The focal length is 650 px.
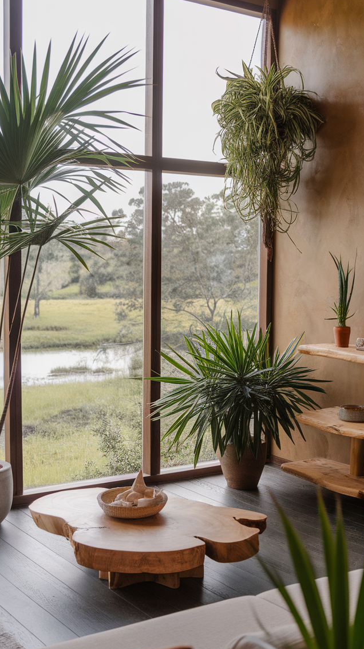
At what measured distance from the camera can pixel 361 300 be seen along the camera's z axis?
13.4 ft

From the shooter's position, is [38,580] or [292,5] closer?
[38,580]

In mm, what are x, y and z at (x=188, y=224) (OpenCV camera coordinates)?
(41, -677, 4379)

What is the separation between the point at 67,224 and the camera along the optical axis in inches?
142

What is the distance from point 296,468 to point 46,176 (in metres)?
2.29

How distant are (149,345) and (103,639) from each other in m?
2.69

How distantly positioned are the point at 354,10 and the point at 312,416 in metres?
2.55

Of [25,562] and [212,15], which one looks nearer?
[25,562]

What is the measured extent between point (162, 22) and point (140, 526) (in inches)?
123

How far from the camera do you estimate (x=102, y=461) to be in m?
4.12

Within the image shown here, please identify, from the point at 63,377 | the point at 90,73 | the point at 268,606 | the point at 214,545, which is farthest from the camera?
the point at 63,377

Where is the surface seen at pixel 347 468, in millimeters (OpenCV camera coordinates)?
(1043, 908, 4080)

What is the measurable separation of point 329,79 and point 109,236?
5.84 feet

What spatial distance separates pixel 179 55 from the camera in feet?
13.9

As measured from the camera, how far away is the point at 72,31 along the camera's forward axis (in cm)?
380

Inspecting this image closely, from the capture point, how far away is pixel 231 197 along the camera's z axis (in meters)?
4.38

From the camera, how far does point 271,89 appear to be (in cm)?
409

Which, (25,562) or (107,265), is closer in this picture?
(25,562)

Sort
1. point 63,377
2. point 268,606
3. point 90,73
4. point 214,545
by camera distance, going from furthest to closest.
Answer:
point 63,377 → point 90,73 → point 214,545 → point 268,606

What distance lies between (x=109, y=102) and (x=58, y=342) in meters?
1.49

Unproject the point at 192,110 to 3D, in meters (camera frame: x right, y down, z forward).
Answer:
(0.07, -1.43, 4.33)

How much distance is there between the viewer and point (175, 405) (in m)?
4.38

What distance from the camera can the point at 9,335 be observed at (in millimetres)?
3753
